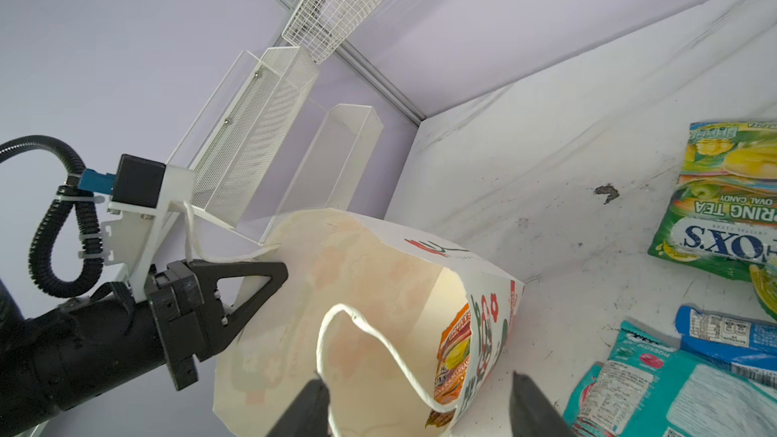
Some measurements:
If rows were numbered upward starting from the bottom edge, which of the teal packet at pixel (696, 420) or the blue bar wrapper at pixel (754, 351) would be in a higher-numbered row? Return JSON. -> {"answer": "the blue bar wrapper"}
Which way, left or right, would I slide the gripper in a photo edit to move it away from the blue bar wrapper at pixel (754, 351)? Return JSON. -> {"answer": "left"}
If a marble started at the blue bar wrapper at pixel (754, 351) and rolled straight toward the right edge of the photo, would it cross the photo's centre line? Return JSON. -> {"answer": "no"}
